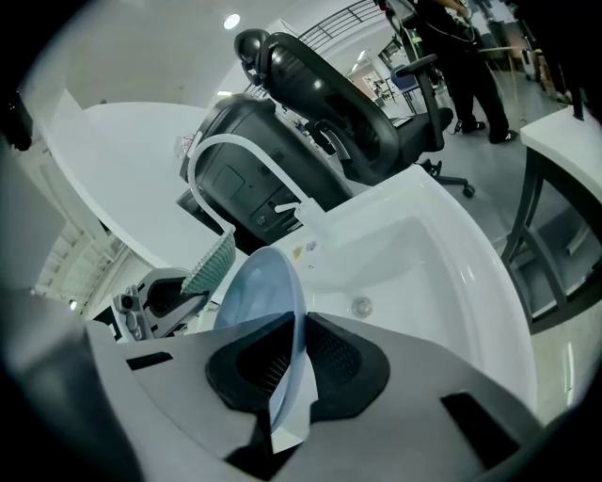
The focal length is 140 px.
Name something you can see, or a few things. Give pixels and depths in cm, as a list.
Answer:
- faucet (223,137): 19.7 cm

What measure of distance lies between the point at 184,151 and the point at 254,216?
0.47 metres

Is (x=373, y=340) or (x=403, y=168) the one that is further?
(x=403, y=168)

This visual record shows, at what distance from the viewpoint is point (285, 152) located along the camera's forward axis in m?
0.54

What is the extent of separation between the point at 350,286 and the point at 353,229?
18.0 cm

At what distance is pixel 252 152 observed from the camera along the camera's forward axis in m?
0.22

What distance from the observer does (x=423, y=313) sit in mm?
221

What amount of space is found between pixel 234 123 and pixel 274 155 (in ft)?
0.70

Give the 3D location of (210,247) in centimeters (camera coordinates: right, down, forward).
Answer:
(-40.1, 2.8, 55.9)

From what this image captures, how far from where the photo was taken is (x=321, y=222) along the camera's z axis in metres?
0.32

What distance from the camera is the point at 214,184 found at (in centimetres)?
61.9

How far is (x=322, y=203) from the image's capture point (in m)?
0.68

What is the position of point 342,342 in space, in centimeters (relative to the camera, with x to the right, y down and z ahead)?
(2.2, 5.5, 6.6)

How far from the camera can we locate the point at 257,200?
666 millimetres

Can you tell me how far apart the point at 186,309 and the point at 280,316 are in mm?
146

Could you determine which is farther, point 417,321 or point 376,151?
point 376,151

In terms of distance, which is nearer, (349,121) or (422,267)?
(422,267)

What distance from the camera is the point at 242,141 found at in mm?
205
